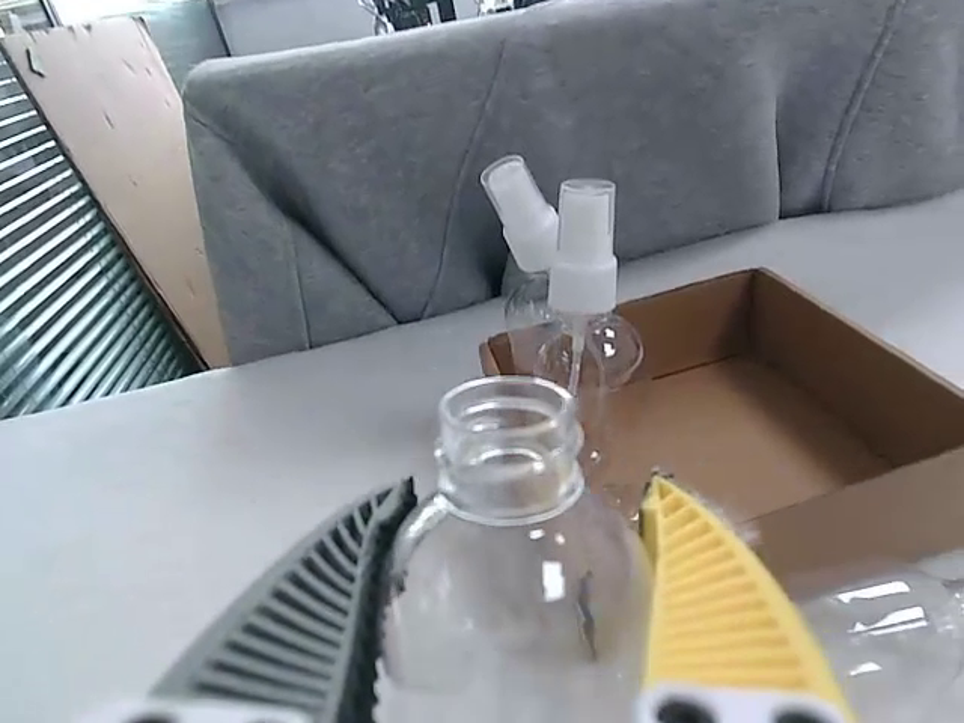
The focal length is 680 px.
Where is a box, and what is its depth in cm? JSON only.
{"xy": [771, 402], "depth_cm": 33.6}
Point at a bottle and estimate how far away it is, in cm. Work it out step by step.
Location: (530, 222)
Endpoints: (511, 155), (543, 339)
Span in the image = √((543 − 511)² + (339 − 155)²) = 187 px
Physical span ≈ 6.8 cm
Depth = focal length × physical span / span in the image = 680 × 6.8 / 187 = 24.7 cm
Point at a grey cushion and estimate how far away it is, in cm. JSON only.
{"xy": [731, 113], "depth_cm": 37.1}
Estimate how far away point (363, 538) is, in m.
0.101
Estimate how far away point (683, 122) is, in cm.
37.2
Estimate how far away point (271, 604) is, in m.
0.086
